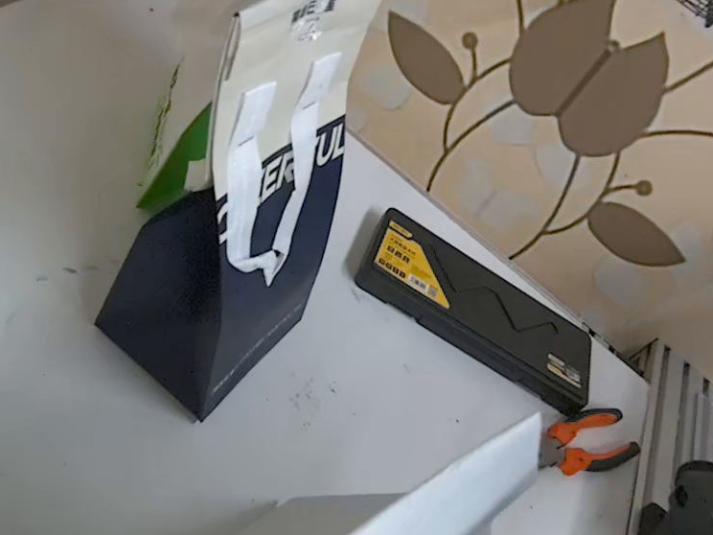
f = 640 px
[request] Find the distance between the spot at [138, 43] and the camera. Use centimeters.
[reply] 62.8
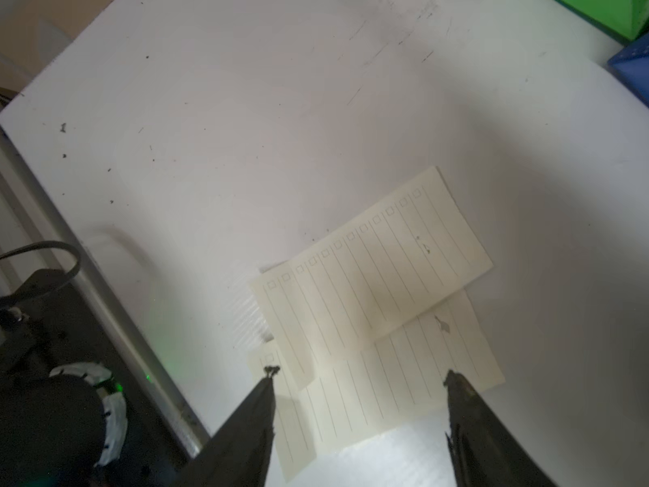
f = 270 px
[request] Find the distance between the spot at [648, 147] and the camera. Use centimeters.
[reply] 14.0
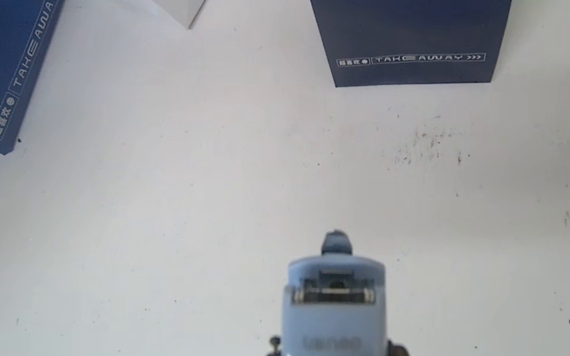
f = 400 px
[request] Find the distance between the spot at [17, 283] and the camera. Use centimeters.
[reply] 37.4
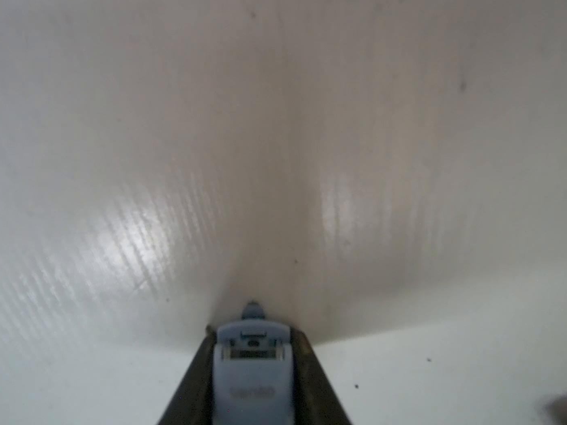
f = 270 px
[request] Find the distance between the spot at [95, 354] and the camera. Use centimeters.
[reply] 9.2
